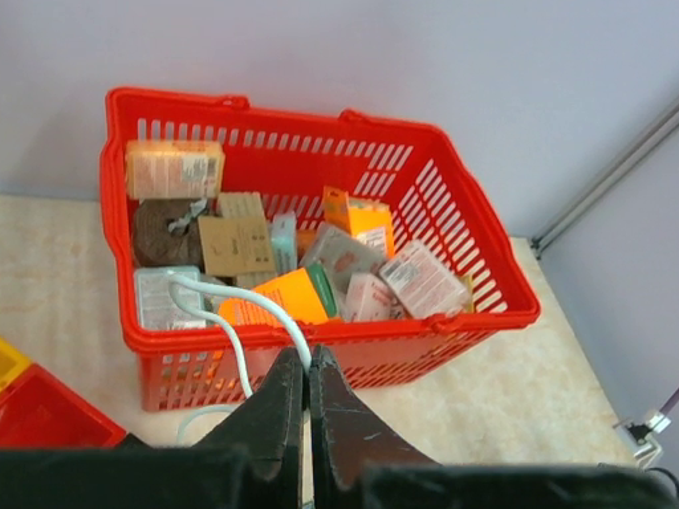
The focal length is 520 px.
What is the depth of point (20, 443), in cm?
54.3
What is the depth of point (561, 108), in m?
0.796
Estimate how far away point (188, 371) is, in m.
0.504
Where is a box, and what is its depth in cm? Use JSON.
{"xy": [167, 170], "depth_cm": 61.0}
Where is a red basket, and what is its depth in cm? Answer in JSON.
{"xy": [281, 154], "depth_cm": 66.9}
